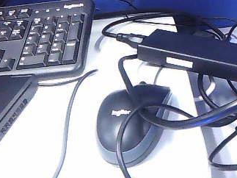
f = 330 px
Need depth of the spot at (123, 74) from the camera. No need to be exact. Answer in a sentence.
The camera is 34 cm from the spot at (123, 74).
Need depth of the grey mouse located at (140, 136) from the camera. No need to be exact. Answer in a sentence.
The camera is 27 cm from the grey mouse located at (140, 136).
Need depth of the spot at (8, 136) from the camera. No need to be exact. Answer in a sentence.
The camera is 34 cm from the spot at (8, 136).
